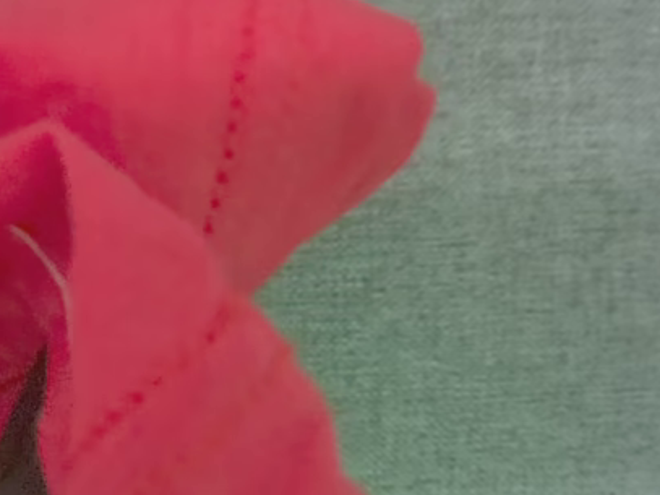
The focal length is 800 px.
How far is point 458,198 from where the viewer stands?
0.420 ft

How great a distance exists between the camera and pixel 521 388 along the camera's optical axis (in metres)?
0.13

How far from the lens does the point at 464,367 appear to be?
0.13 m

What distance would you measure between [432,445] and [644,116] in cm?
5.8

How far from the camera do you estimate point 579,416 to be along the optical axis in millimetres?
138

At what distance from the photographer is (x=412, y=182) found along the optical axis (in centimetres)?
12.6

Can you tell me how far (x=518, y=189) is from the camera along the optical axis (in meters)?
0.13

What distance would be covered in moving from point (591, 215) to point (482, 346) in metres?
0.03

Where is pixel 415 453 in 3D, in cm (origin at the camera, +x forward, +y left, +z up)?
(13.0, -1.2, -3.1)

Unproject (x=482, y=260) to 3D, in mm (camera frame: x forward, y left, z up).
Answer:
(131, -21, -2)

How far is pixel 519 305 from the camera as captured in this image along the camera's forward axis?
0.13 metres

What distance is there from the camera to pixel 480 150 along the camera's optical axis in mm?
128

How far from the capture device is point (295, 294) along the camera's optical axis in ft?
0.40

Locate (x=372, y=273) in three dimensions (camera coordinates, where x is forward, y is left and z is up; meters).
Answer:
(0.126, -0.006, -0.004)
